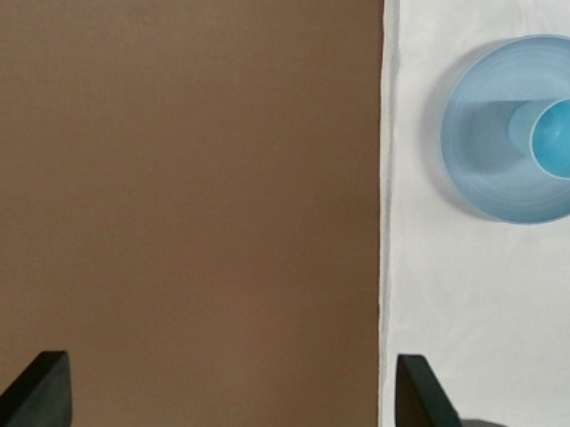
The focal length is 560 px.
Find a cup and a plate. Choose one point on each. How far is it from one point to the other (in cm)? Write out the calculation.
Cup: at (566, 134), depth ≈ 54.3 cm
Plate: at (535, 67), depth ≈ 57.4 cm
Difference in the image plane ≈ 7.4 cm
Depth difference = 57.4 − 54.3 = 3.1 cm
Total distance = √(difference in the image plane² + depth difference²) = √(7.4² + 3.1²) = 8.0 cm
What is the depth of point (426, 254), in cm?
62.8
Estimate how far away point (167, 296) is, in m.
0.658
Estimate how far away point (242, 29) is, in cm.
58.8
